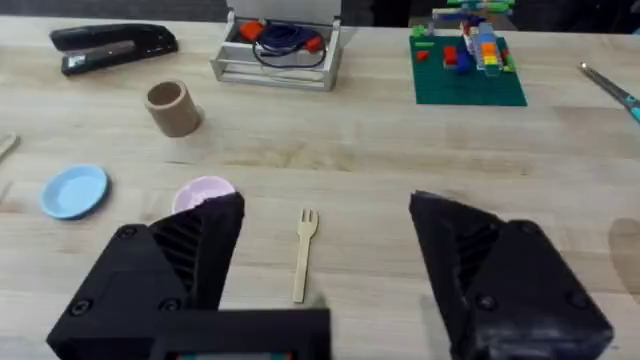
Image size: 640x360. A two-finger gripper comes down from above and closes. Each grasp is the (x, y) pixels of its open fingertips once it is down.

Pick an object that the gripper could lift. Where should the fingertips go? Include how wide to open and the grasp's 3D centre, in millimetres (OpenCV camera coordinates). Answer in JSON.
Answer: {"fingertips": [[144, 121], [199, 98]], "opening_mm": 79, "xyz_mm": [-211, -91, 510]}

